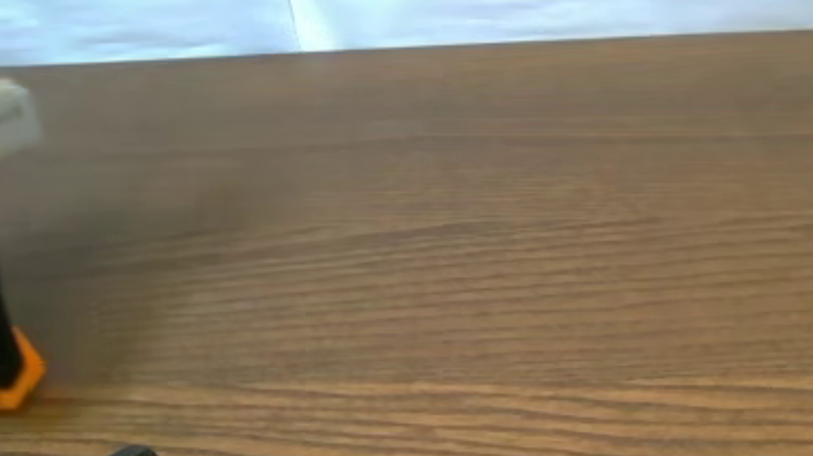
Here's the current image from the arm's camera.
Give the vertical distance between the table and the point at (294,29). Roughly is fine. Roughly 2cm
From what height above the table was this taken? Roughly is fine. Roughly 24cm
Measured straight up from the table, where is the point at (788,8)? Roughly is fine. Roughly 2cm
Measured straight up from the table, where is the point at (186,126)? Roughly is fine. Roughly 0cm
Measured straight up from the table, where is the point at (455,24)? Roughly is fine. Roughly 2cm
